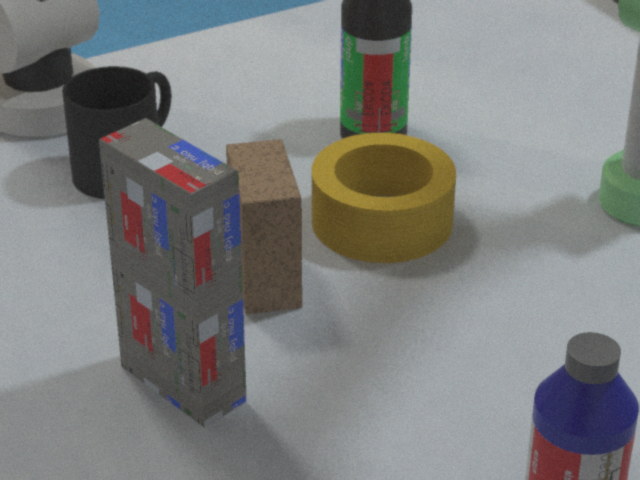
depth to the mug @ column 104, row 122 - 1136 millimeters
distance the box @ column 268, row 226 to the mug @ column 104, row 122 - 197 millimeters
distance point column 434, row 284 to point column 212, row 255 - 248 millimeters
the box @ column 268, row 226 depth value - 1014 millimeters
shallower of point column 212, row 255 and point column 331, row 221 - point column 212, row 255
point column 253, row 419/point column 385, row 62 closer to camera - point column 253, row 419
